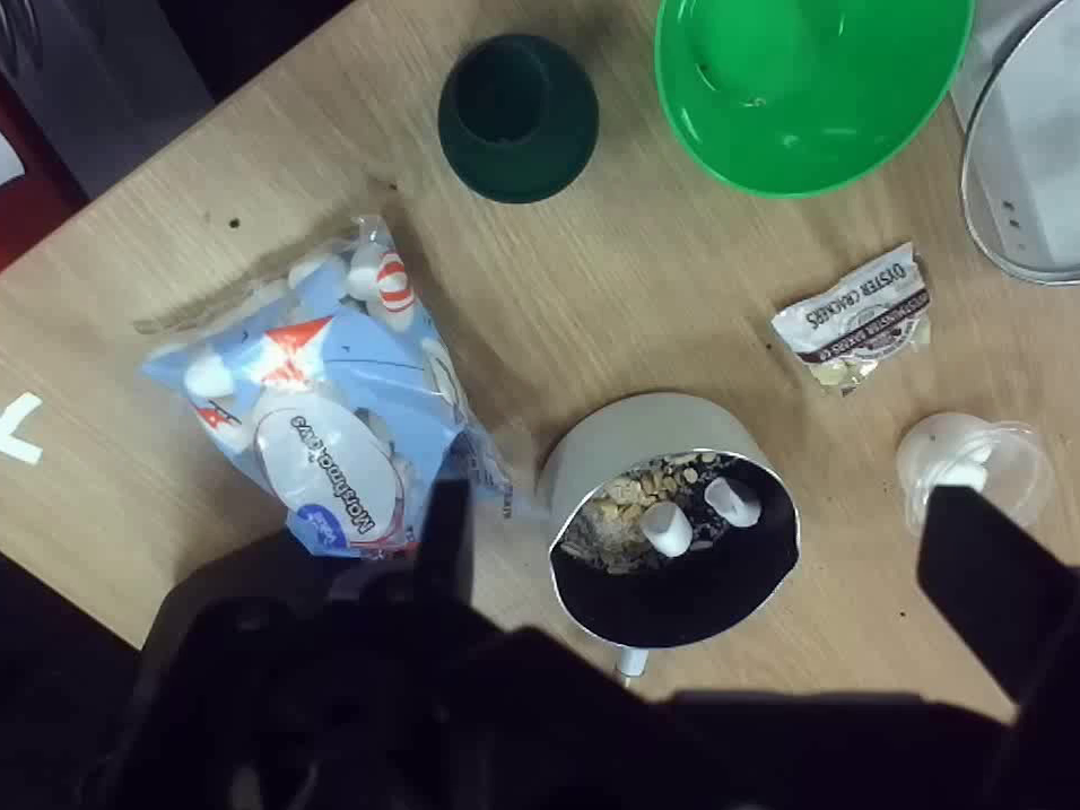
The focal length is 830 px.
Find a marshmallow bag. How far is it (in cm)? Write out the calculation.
Pixel: (315, 376)
Edge pixels: (255, 480), (447, 354)
Apparent size = sqrt((447 - 255)^2 + (480 - 354)^2) = 230 px
Physical size: about 13.1 cm
Distance = focal length * physical size / apparent size = 830 * 13.1 / 230 = 47.3 cm
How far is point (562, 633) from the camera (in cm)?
65.9
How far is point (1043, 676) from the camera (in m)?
0.091
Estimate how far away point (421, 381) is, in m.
0.467
